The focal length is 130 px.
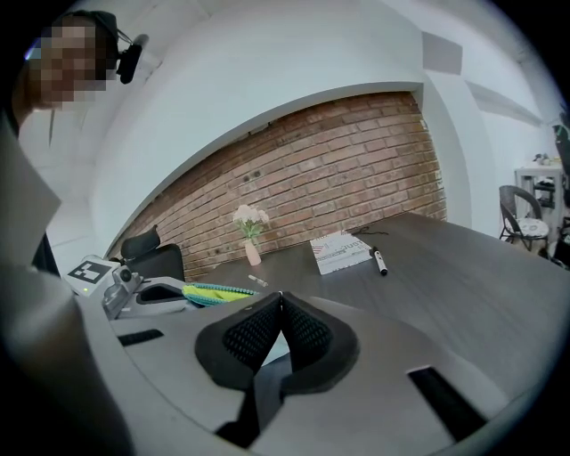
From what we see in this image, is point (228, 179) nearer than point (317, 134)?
No

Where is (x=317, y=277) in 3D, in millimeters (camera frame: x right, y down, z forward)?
(105, 155, 384)

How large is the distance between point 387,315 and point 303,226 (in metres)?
0.57

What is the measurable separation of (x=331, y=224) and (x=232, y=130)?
0.71 metres

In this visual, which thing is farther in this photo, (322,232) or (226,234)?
(226,234)

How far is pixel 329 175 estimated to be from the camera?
637mm

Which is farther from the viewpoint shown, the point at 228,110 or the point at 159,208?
the point at 159,208

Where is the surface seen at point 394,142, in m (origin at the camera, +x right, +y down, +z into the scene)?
(0.600, -0.448, 0.521)

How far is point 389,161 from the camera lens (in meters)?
0.55

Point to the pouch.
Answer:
(219,291)

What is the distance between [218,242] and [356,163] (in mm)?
959

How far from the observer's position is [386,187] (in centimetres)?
58.5

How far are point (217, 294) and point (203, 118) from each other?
0.88m

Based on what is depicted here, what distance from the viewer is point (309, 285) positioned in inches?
14.12

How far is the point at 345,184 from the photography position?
0.63 metres

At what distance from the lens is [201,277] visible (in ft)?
3.17

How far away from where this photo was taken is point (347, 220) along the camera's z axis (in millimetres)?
664

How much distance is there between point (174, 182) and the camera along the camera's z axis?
836 millimetres
